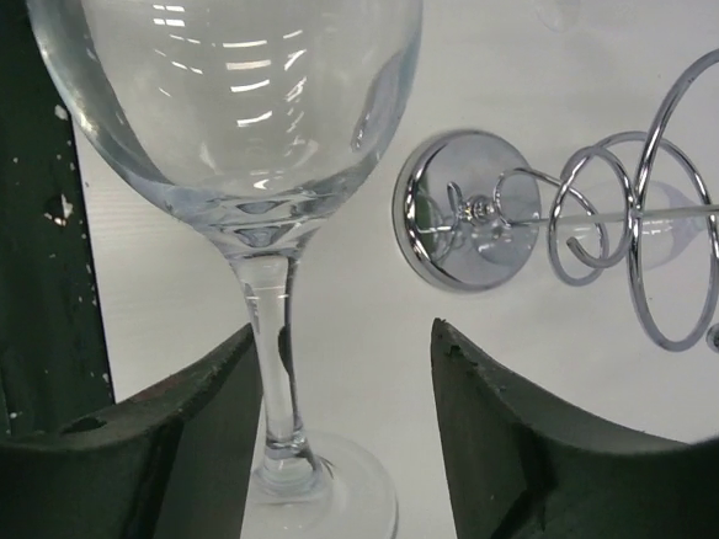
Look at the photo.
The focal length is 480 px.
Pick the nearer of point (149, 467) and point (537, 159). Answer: Point (149, 467)
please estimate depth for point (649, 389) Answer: ~53.7 cm
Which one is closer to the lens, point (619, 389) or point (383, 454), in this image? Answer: Point (383, 454)
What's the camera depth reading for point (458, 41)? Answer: ~43.3 cm
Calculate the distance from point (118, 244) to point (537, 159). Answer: ~37.9 cm
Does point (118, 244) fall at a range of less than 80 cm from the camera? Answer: Yes
